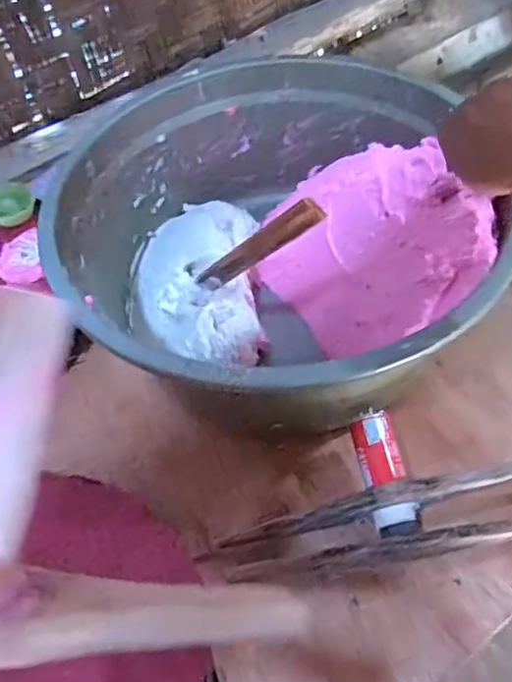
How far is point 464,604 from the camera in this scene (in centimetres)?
46.9

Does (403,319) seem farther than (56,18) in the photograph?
No

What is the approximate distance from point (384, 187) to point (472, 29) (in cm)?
84.4

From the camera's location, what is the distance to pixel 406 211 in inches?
21.23

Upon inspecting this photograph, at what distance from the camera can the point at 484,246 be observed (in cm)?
46.0

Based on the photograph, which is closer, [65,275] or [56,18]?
[65,275]

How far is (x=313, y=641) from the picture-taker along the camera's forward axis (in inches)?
18.37

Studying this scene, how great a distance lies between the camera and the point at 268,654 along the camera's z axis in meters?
0.47

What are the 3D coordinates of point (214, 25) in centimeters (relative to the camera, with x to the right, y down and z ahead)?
(-7.0, -53.6, 99.6)

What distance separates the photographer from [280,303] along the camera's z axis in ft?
2.26

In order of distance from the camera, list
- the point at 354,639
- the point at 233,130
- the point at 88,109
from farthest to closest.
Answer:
the point at 88,109
the point at 233,130
the point at 354,639

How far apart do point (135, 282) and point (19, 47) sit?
1.467 feet

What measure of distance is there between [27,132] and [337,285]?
0.65 meters

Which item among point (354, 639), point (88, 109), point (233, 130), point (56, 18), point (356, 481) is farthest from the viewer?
point (88, 109)

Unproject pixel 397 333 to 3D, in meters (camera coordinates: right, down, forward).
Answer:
(0.117, -0.006, 0.496)

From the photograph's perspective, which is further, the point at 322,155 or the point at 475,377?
the point at 322,155

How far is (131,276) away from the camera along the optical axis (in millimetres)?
667

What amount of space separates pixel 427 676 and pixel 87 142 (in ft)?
1.80

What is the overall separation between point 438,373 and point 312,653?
0.28m

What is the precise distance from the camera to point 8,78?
2.846 ft

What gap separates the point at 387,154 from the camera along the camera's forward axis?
59.5cm

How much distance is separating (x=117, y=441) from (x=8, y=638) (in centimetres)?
39.6

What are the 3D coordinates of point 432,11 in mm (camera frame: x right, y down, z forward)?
(358, -668, 1181)
